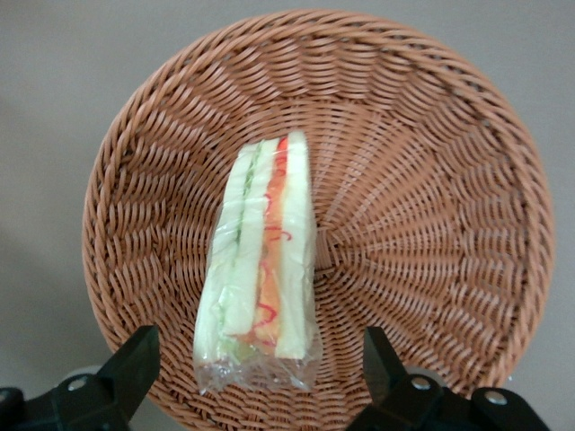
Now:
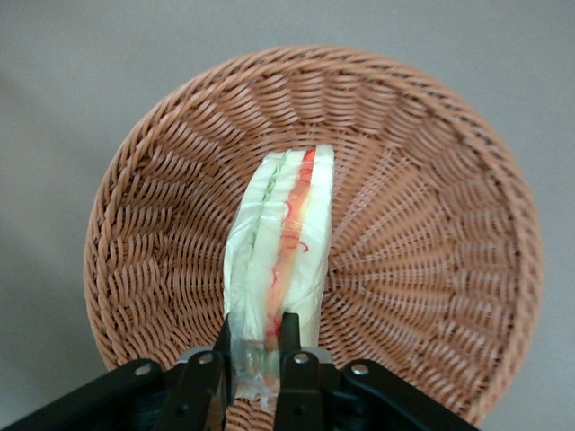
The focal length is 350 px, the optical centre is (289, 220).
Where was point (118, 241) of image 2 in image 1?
[114, 239]
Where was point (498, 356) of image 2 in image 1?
[514, 314]
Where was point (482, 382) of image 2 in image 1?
[500, 343]
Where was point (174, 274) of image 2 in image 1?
[177, 266]
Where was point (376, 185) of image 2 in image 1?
[369, 152]
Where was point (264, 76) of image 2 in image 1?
[236, 52]
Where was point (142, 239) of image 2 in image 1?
[139, 235]
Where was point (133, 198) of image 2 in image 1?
[123, 195]
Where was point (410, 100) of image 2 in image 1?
[391, 55]
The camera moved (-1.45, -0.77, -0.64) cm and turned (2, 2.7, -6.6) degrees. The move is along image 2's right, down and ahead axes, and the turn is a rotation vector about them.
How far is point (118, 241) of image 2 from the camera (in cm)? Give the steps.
Same point in image 1: (114, 239)
Lens distortion: small
With the camera's turn undone = (114, 239) rotated by (-2, -2.7, 6.6) degrees = (91, 230)
Disparity in x = 91 - 118 = -27 px
Pixels from centre = 91 - 289 = -198 px
Depth = (focal length * move right - pixels from centre * move ahead) / disparity = (350 * (-1.45) - (-198) * (-0.64)) / (-27) = (-507.5 - 126.72) / (-27) = -634.22 / (-27) = 23.5 cm
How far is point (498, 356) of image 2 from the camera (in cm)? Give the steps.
Same point in image 1: (514, 314)
Lens distortion: small
With the camera's turn undone = (514, 314) rotated by (-2, -2.7, 6.6) degrees = (481, 348)
Disparity in x = 481 - 498 = -17 px
Pixels from centre = 481 - 289 = 192 px
Depth = (focal length * move right - pixels from centre * move ahead) / disparity = (350 * (-1.45) - 192 * (-0.64)) / (-17) = (-507.5 - (-122.88)) / (-17) = -384.62 / (-17) = 22.6 cm
